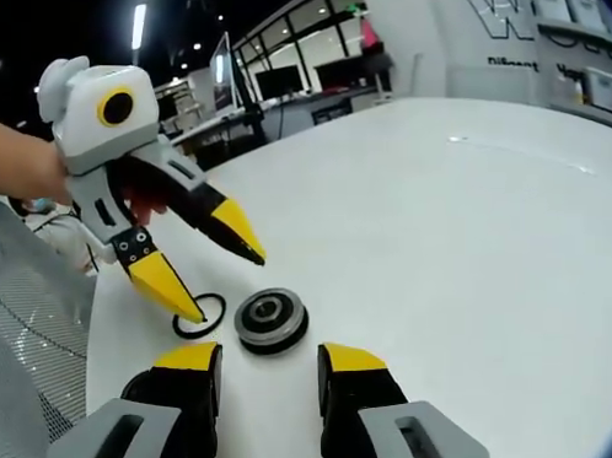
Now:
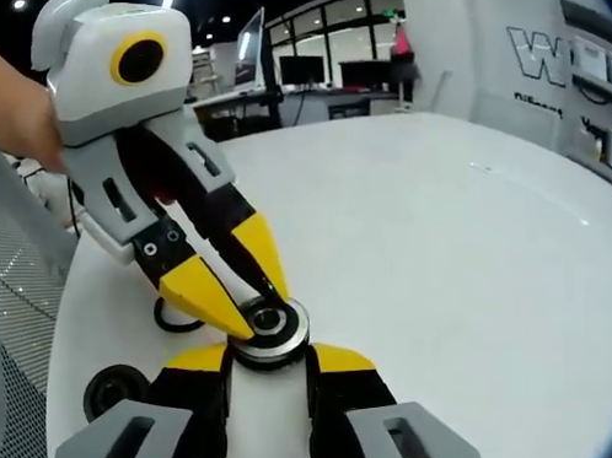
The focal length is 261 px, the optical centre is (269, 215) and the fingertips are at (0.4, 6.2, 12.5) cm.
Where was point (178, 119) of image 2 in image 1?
[157, 146]
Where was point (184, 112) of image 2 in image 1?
[160, 140]
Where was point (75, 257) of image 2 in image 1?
[96, 292]
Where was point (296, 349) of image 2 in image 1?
[295, 333]
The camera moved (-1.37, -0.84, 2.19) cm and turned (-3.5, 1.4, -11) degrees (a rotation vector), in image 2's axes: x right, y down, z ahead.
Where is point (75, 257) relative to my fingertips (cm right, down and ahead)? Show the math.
In image 1: (96, 292)
Lens distortion: too large to triangulate
Depth by eye ≈ 22.0 cm
Right of the camera ≈ -20.8 cm
Down from the camera ≈ 4.4 cm
From the fingertips = (right, down, depth) - fingertips = (-20.8, 4.4, 22.0) - (0.4, 6.2, 12.5) = (-21.2, -1.8, 9.5) cm
Between the fingers? no
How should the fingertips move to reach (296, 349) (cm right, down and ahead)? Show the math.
In image 1: (295, 333)
Lens distortion: too large to triangulate
Depth by eye ≈ 11.1 cm
Right of the camera ≈ 1.3 cm
Down from the camera ≈ 6.3 cm
From the fingertips = (right, down, depth) - fingertips = (1.3, 6.3, 11.1) - (0.4, 6.2, 12.5) = (0.9, 0.1, -1.4) cm
Between the fingers? yes
